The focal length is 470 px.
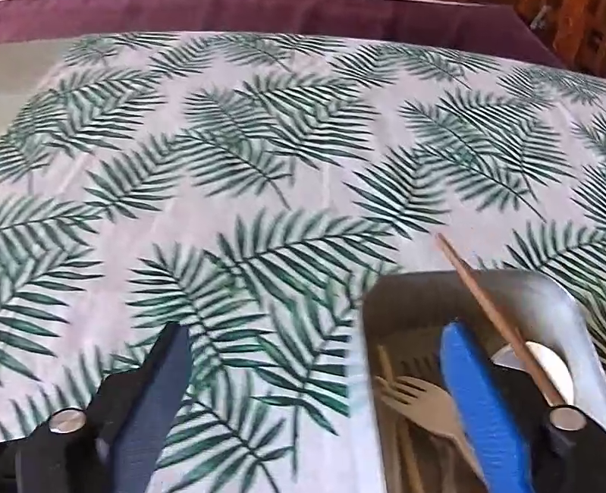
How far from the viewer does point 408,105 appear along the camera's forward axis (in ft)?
1.455

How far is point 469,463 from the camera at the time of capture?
0.672 ft

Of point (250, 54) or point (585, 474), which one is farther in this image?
point (250, 54)

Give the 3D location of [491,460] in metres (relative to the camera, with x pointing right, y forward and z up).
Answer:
(0.040, 0.087, -0.047)

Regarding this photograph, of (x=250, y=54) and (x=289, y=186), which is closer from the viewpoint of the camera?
(x=289, y=186)

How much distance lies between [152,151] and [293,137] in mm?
121

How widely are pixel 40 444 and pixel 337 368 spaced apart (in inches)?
7.63

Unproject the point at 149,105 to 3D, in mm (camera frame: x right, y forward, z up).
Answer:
(-148, 413, 132)

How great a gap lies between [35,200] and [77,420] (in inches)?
11.77

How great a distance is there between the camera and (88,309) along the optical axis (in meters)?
0.262

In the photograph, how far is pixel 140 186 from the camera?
1.105 ft

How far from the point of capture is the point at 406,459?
0.206 metres

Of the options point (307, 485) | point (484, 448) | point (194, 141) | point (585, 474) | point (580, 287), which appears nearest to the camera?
point (585, 474)

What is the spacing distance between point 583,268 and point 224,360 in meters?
0.268

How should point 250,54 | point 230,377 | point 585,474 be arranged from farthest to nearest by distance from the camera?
point 250,54
point 230,377
point 585,474

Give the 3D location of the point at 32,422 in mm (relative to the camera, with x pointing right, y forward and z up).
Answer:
(-145, 209, -97)

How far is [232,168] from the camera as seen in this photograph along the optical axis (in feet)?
1.173

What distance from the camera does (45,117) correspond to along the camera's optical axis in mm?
394

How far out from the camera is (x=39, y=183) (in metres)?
0.333

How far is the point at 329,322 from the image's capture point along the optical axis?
0.888 feet

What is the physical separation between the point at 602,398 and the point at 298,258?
201 millimetres

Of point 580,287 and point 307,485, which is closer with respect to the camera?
point 307,485

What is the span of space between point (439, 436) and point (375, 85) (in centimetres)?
36.8
